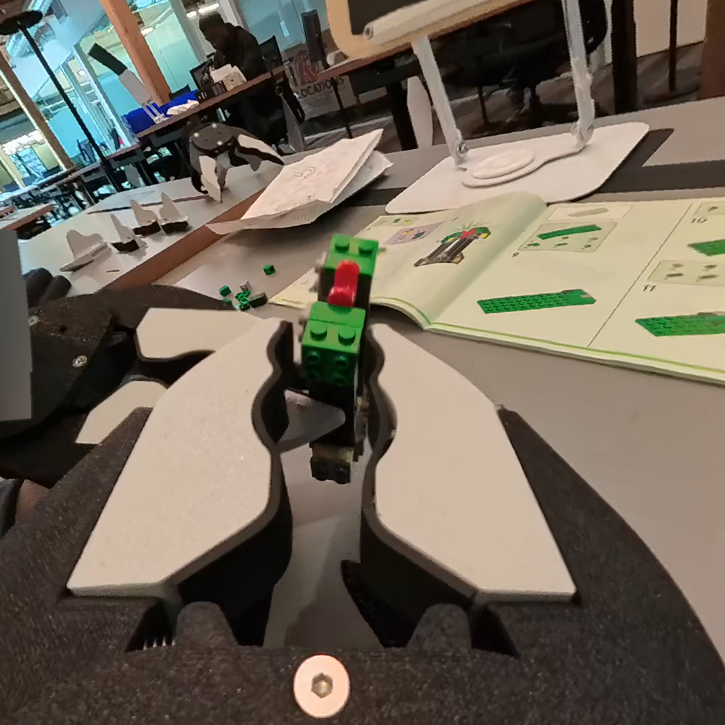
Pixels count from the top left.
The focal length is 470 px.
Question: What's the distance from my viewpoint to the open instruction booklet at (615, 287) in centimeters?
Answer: 28.9

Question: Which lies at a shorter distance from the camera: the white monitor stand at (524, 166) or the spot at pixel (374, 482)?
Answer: spot at pixel (374, 482)

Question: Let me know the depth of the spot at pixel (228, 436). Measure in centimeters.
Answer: 8.5

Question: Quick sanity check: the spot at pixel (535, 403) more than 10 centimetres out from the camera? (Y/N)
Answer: Y

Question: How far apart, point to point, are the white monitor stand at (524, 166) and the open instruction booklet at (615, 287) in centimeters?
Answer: 24.2

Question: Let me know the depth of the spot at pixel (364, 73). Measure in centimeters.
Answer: 205.9

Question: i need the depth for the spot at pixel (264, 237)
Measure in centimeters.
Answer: 63.0

